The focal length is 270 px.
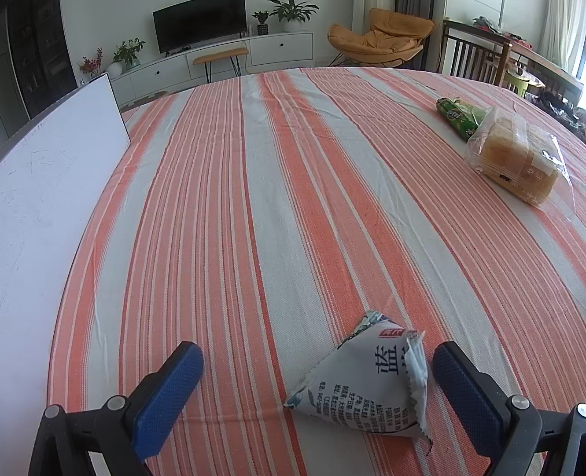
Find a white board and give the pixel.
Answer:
[27, 210]

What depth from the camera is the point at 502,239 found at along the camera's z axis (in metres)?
0.140

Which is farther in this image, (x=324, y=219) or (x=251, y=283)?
(x=324, y=219)

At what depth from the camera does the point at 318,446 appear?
8.0 cm

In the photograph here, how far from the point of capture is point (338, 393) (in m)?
0.081

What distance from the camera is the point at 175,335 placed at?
0.380 feet

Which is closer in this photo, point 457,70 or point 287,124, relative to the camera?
point 287,124

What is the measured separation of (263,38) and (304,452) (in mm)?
2747

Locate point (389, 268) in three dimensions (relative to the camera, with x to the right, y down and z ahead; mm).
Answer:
(50, 15, 132)

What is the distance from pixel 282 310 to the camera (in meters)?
0.122

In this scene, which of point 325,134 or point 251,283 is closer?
point 251,283

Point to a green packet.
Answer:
(460,116)

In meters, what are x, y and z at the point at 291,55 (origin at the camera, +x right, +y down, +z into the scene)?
(-0.053, -1.762, 2.166)

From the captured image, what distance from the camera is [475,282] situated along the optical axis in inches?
4.78

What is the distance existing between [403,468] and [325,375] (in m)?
0.052

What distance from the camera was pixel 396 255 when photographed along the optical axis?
0.138 m

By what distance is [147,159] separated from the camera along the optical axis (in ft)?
0.779

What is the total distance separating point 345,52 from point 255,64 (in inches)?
40.26

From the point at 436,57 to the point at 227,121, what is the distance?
2.431m
